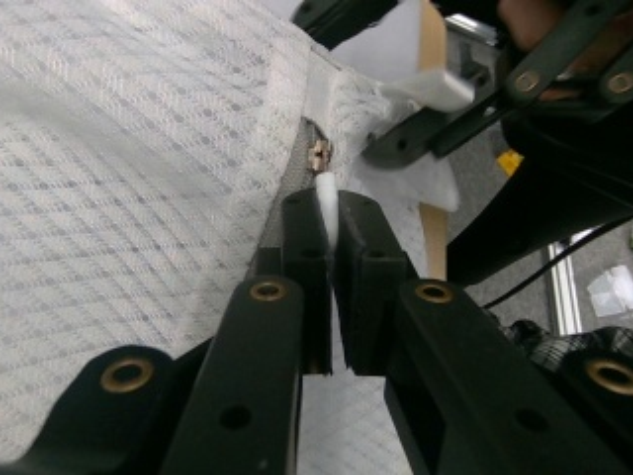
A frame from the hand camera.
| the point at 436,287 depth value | 8 centimeters |
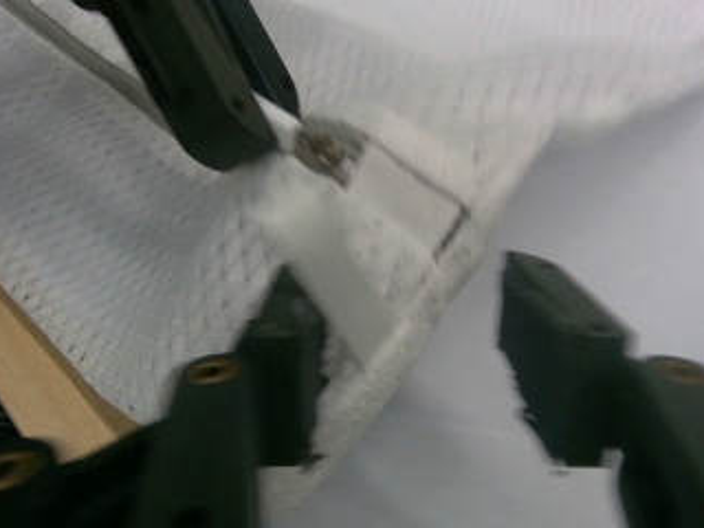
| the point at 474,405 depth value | 16 centimeters |
